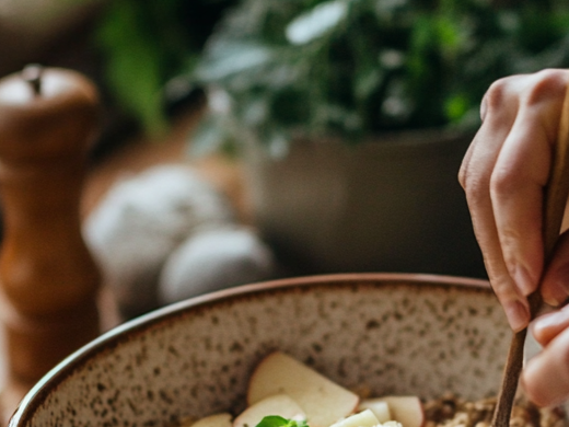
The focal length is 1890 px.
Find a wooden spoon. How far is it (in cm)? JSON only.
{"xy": [558, 182], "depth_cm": 70.1}
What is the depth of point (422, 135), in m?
1.034
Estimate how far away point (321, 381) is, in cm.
82.9
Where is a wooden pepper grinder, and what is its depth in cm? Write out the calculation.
Pixel: (43, 211)
Edge pixels: (36, 66), (49, 368)
Size in pixels = √((49 - 36)² + (368 - 66)²) = 302 px
Real size ≈ 15.8 cm
Depth = focal length × real size / size in pixels = 1890 × 15.8 / 302 = 98.9 cm
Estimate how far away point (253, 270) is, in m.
1.036
